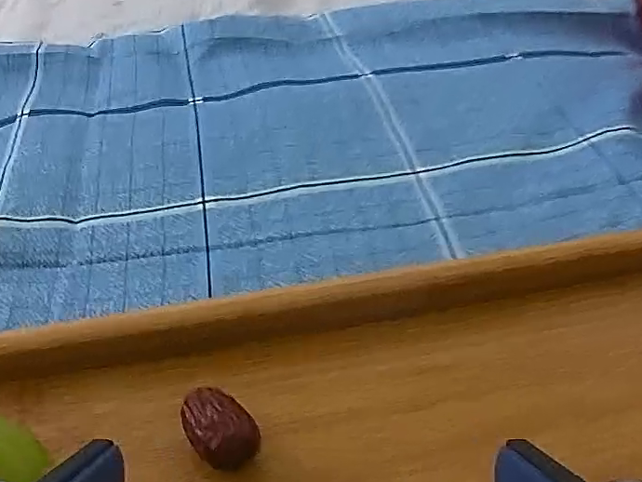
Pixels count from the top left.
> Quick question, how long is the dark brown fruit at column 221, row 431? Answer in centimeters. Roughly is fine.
3 centimeters
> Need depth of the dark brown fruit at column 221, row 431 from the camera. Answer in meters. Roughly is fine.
0.21 meters
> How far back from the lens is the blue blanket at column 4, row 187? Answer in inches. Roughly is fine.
13 inches
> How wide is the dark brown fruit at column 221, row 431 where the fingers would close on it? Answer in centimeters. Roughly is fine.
2 centimeters
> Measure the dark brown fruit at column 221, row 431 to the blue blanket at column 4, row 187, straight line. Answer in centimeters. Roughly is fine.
21 centimeters
